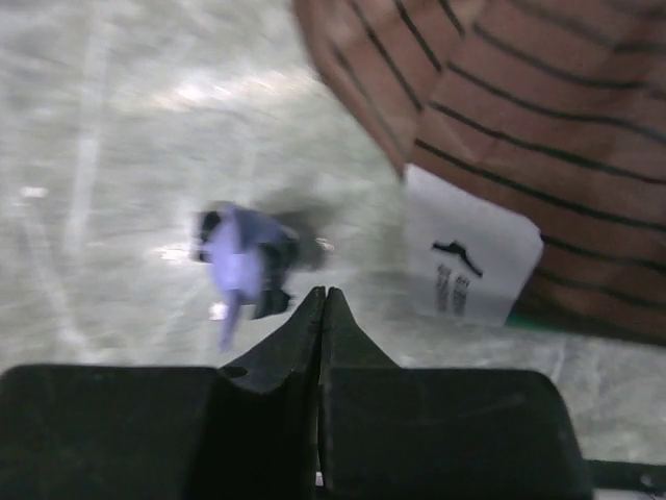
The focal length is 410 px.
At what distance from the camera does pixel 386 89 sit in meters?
0.053

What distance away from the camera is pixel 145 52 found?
0.549 feet

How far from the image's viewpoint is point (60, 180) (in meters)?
0.189

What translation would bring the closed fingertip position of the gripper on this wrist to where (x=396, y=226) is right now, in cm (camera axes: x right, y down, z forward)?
(2.9, -2.7, 2.1)

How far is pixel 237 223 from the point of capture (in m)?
0.143

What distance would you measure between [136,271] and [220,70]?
10.2cm

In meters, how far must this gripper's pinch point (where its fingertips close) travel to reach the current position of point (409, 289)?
0.044

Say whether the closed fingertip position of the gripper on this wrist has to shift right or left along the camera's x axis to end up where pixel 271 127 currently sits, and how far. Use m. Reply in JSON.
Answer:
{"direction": "left", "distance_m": 0.023}

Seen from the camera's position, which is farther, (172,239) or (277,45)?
(172,239)

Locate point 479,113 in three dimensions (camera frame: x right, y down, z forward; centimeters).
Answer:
(1.6, -1.6, 4.8)

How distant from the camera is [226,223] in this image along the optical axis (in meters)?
0.146

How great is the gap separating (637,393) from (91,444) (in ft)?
0.685

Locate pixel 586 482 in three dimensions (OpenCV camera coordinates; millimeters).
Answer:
(17, 17, 29)

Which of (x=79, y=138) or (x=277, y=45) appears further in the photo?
(x=79, y=138)

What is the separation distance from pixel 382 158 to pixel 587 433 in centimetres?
15.2

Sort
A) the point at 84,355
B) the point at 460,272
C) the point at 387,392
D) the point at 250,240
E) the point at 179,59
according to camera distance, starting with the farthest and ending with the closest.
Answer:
the point at 84,355, the point at 179,59, the point at 250,240, the point at 460,272, the point at 387,392

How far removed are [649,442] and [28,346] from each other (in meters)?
0.309

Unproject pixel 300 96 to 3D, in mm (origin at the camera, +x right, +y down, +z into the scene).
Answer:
(-16, -60, 162)

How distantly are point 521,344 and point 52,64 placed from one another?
9.29 inches

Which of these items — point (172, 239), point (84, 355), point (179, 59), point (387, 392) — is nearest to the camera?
point (387, 392)

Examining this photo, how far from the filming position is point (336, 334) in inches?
3.82

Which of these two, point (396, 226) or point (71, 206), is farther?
point (71, 206)

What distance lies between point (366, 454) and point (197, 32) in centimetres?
17.7

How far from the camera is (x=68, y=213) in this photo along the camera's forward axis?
0.635 ft

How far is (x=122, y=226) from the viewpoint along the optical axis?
191 millimetres

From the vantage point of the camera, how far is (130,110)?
0.574ft

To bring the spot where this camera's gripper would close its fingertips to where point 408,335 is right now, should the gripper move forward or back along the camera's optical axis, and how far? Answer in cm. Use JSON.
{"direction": "forward", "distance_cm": 3.3}
